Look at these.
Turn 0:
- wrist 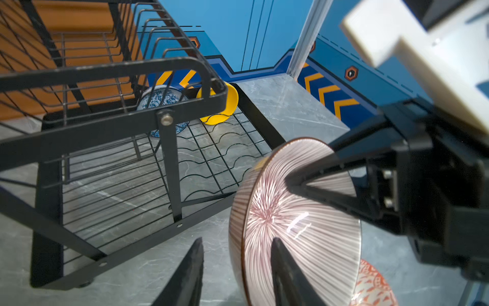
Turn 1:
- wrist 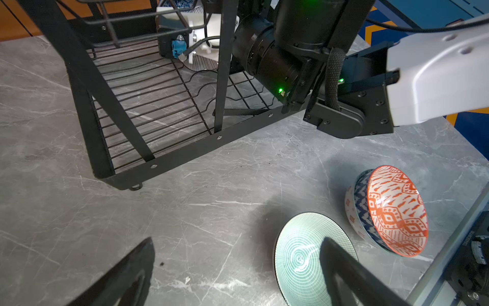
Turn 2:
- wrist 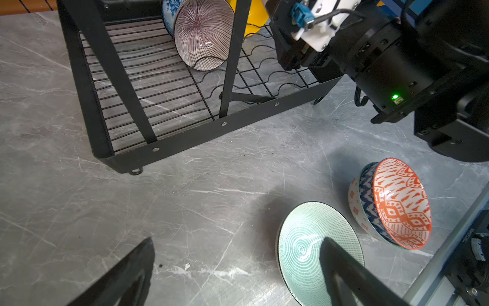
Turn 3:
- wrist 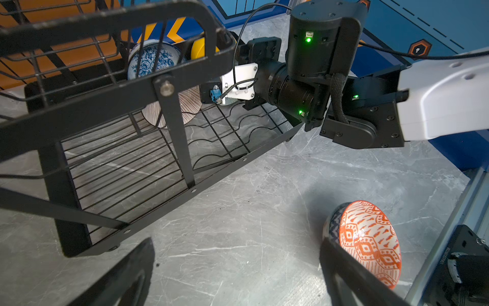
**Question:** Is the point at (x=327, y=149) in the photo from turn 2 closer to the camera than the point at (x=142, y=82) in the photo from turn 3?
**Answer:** No.

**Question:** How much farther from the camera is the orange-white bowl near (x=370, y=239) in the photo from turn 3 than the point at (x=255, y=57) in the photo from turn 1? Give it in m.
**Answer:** 0.09 m.

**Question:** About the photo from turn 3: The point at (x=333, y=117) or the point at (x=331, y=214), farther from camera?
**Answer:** The point at (x=331, y=214).

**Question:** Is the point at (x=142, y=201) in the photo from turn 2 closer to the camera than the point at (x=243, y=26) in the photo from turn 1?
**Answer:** No.

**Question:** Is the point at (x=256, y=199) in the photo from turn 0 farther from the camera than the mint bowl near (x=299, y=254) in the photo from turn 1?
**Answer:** No.

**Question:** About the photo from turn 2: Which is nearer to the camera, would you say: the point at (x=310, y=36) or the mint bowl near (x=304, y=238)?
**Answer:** The point at (x=310, y=36).

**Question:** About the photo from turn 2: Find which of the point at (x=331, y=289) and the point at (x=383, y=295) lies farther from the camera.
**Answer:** The point at (x=331, y=289).

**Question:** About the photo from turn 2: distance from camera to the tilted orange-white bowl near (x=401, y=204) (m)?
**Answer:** About 0.28 m.

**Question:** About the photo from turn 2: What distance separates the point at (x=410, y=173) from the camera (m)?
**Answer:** About 0.27 m.

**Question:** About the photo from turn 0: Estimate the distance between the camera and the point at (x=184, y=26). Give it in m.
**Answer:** About 0.45 m.

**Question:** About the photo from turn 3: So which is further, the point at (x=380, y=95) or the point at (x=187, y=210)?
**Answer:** The point at (x=187, y=210).

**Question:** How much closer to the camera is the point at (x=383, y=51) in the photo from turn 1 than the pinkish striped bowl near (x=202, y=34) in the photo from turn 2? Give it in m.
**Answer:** 0.17 m.

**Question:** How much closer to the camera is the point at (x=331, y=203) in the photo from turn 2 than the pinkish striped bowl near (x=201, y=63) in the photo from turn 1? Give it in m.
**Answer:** 0.05 m.

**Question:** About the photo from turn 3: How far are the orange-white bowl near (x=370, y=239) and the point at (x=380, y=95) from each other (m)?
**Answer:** About 0.24 m.

